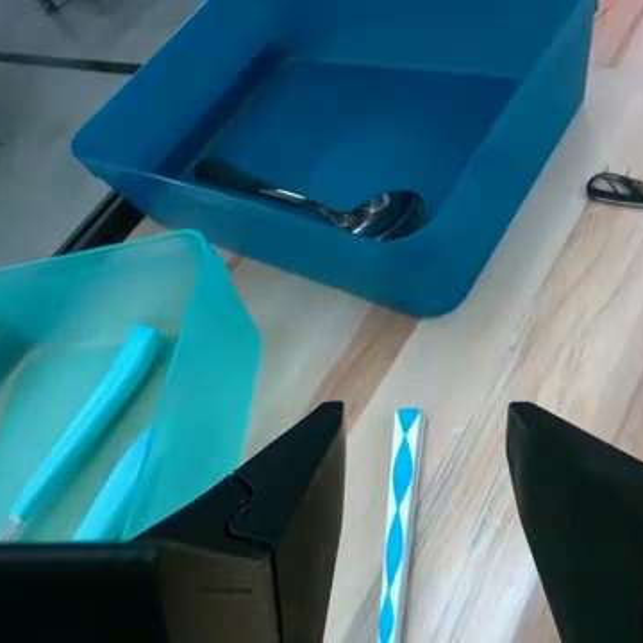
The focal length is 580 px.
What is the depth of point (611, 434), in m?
0.22
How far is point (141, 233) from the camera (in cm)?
38.4
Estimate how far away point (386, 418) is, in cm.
25.2
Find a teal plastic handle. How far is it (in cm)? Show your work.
Location: (134, 359)
Endpoints: (22, 523), (153, 331)
Size in pixels = √((153 - 22)² + (523 - 331)²) = 232 px
Physical size ≈ 11.1 cm
Distance = focal length × physical size / size in pixels = 580 × 11.1 / 232 = 27.8 cm
